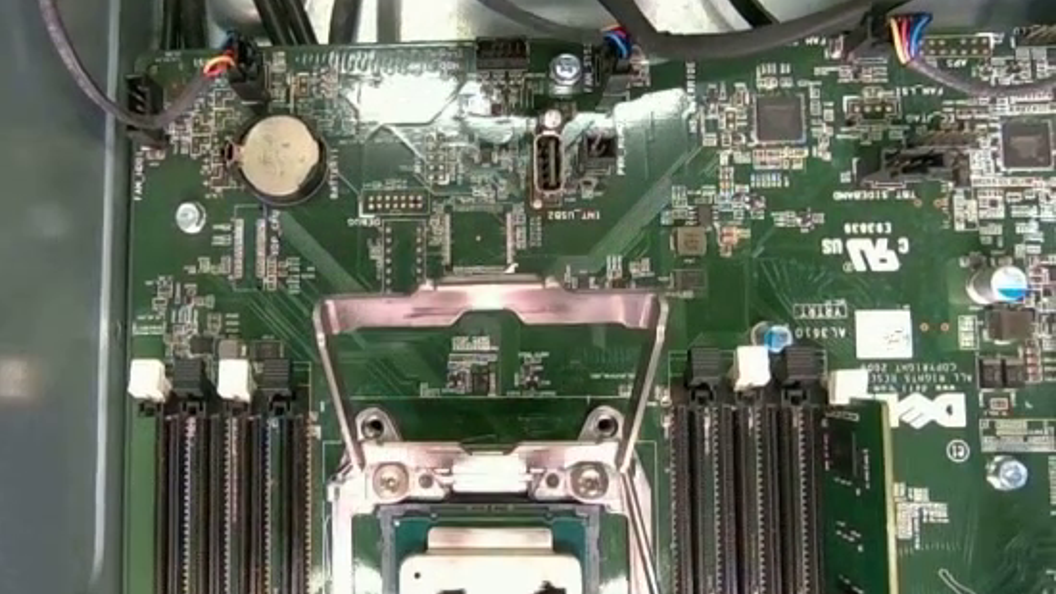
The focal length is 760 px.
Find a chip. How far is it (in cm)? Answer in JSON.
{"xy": [1024, 135], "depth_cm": 18.0}
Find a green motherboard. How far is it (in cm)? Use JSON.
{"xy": [768, 273], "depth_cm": 18.2}
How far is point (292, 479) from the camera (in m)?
0.18
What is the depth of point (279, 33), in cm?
20.5
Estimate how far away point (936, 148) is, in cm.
17.8
